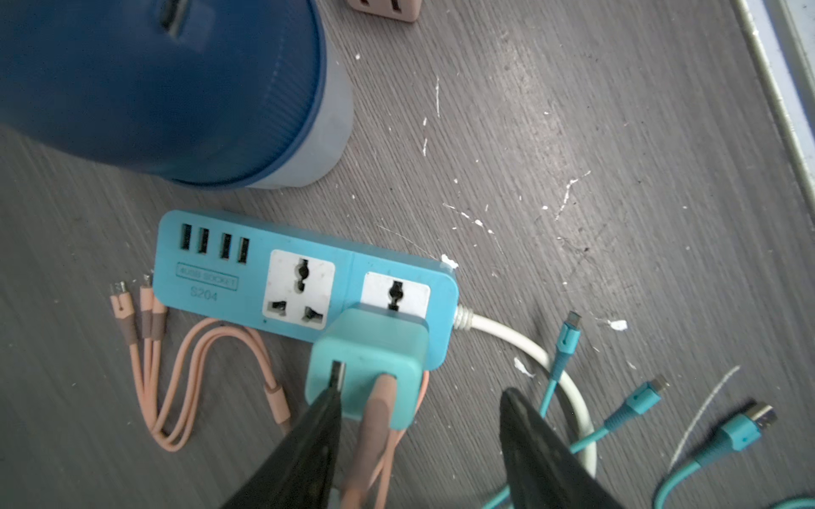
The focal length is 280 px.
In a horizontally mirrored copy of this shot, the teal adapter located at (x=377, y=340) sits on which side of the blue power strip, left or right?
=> Left
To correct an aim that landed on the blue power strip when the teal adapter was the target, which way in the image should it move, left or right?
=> Right
